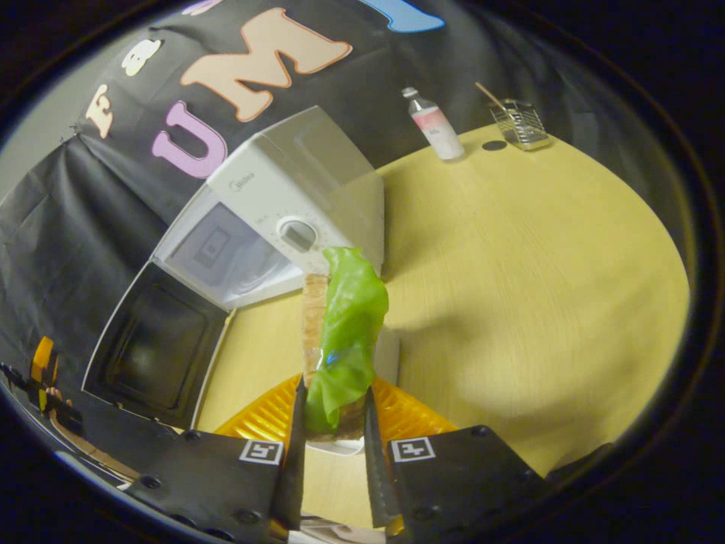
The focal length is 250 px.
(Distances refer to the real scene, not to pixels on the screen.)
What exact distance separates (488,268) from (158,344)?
1.833ft

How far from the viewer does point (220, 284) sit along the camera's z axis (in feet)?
1.559

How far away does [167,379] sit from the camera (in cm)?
31.7

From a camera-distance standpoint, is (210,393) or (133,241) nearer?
(210,393)

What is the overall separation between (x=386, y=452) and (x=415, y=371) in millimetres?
159

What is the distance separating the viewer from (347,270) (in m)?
0.119

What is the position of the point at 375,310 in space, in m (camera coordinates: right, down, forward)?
(0.006, 0.020, 0.112)

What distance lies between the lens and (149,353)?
0.303m

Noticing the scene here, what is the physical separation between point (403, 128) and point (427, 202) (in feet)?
0.897

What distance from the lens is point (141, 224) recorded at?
0.712 meters

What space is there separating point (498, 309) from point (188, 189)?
0.960 meters

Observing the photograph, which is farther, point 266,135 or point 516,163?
point 516,163

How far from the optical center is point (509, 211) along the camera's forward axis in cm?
25.7

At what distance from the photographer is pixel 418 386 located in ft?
0.645

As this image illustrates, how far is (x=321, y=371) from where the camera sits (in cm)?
10.0

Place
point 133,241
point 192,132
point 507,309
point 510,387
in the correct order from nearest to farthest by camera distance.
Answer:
point 510,387 → point 507,309 → point 192,132 → point 133,241

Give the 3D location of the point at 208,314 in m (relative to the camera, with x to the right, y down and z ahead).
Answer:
(-0.331, 0.105, 0.442)

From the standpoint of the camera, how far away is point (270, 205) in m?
0.225

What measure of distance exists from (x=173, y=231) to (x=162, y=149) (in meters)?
0.566

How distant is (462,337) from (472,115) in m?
0.539

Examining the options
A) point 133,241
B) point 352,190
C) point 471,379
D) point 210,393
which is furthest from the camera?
point 133,241

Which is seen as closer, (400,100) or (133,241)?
(400,100)

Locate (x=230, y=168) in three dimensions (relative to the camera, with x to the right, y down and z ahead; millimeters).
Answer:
(-121, -115, 186)
